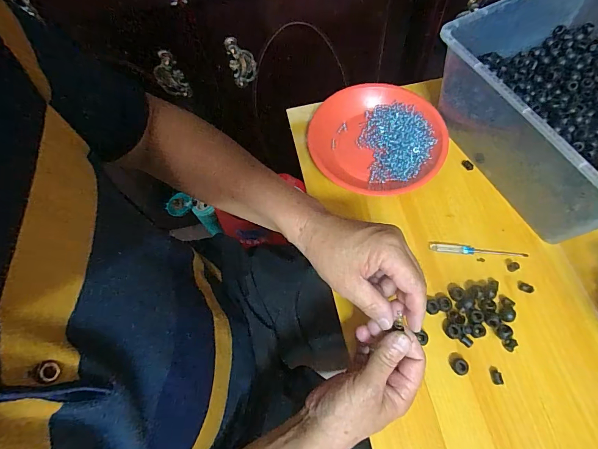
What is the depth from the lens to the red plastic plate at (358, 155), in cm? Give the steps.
Edges: (306, 139), (449, 139)
True size across the line of sight ≈ 21.4 cm
Size in pixels = 449 − 306 = 143 px
Focal length ≈ 340 px
Depth = focal length × true size ÷ size in pixels = 340 × 21.4 ÷ 143 = 50.9 cm
